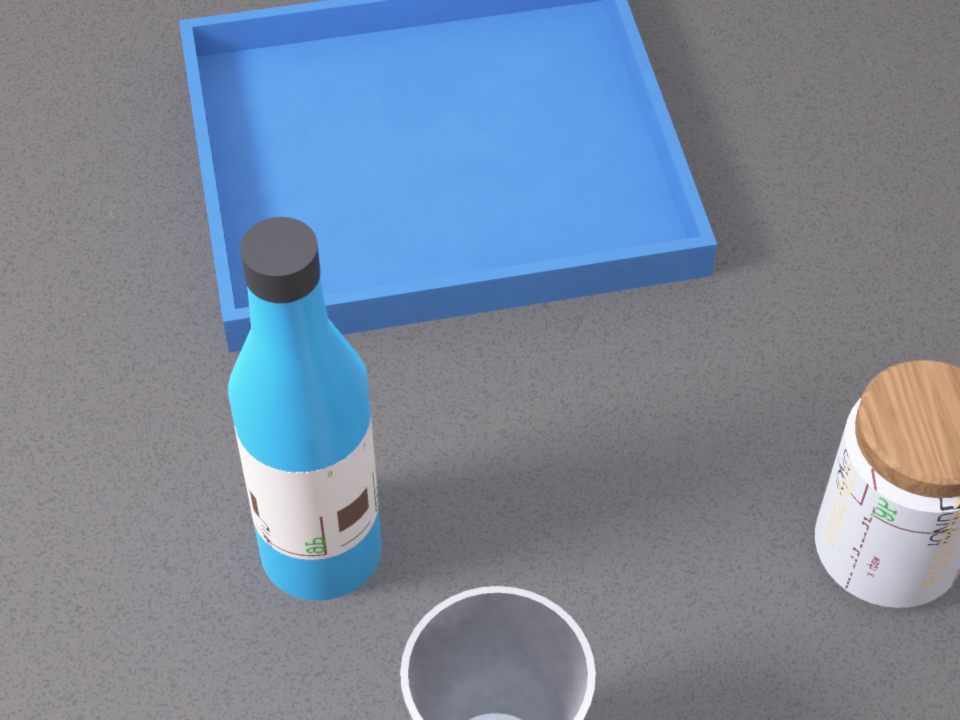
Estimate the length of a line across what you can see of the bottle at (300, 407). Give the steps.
Real span ≈ 5.8 cm
Opposite edges: (232, 414), (369, 402)
Span in pixels = sqrt((369 - 232)^2 + (414 - 402)^2) = 138 px
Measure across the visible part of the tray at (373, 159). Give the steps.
Real span ≈ 26.6 cm
Opposite edges: (203, 186), (668, 113)
Span in pixels = sqrt((668 - 203)^2 + (186 - 113)^2) = 471 px
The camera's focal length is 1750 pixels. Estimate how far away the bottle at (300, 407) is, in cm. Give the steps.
Distance = focal length * real span / span in pixels = 1750 * 5.8 / 138 = 73.6 cm
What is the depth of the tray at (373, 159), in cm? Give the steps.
Distance = focal length * real span / span in pixels = 1750 * 26.6 / 471 = 98.8 cm
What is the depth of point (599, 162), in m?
1.011
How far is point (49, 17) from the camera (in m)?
1.086
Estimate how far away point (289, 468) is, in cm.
75.0
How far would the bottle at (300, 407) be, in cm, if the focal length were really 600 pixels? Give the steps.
Distance = focal length * real span / span in pixels = 600 * 5.8 / 138 = 25.2 cm
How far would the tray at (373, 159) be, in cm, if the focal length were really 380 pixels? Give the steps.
Distance = focal length * real span / span in pixels = 380 * 26.6 / 471 = 21.5 cm
